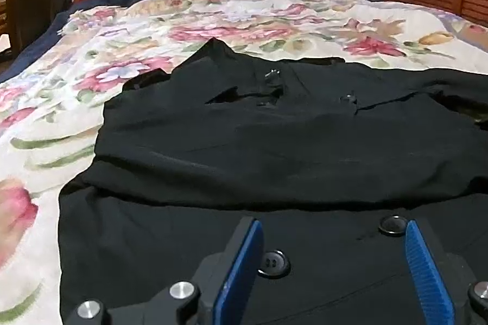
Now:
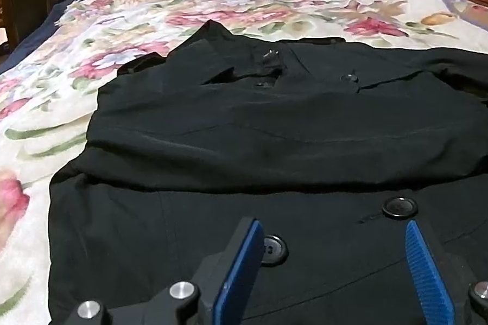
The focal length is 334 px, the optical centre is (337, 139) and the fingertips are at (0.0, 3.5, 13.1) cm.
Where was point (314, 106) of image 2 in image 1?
[315, 127]
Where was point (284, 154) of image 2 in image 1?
[287, 173]
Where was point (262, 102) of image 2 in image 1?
[265, 122]
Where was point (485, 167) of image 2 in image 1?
[475, 187]
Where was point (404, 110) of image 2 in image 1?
[400, 132]
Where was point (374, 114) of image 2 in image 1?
[371, 136]
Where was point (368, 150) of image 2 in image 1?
[366, 171]
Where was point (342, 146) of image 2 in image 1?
[341, 166]
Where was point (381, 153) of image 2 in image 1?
[378, 174]
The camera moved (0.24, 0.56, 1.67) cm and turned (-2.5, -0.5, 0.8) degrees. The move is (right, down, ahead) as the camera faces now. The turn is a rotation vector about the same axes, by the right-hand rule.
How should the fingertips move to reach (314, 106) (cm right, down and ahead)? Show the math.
Same point in image 1: (315, 127)
Lens distortion: small
Corrected for the turn = (315, 127) rotated by (2.5, 0.5, -0.8) degrees = (318, 113)
Parallax in y = 113 - 106 = 7 px, too small to triangulate
Depth by eye ≈ 30.9 cm
Right of the camera = (x - centre x) · depth / focal length = (314 - 337) · 30.9 / 334 = -2.1 cm
Down from the camera = (y - centre y) · depth / focal length = (106 - 139) · 30.9 / 334 = -3.1 cm
From the fingertips = (right, down, depth) - fingertips = (-2.1, -3.1, 30.9) - (0.0, 3.5, 13.1) = (-2.1, -6.6, 17.8) cm
Between the fingers? no
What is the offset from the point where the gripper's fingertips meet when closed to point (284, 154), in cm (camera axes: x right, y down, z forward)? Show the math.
Same point in image 1: (287, 173)
Lens distortion: small
Corrected for the turn = (287, 173) rotated by (2.5, 0.5, -0.8) degrees = (291, 159)
Parallax in x = 291 - 284 = 7 px, too small to triangulate
Depth by eye ≈ 25.9 cm
Right of the camera = (x - centre x) · depth / focal length = (284 - 337) · 25.9 / 334 = -4.1 cm
Down from the camera = (y - centre y) · depth / focal length = (154 - 139) · 25.9 / 334 = 1.2 cm
From the fingertips = (right, down, depth) - fingertips = (-4.1, 1.2, 25.9) - (0.0, 3.5, 13.1) = (-4.1, -2.3, 12.8) cm
Between the fingers? no
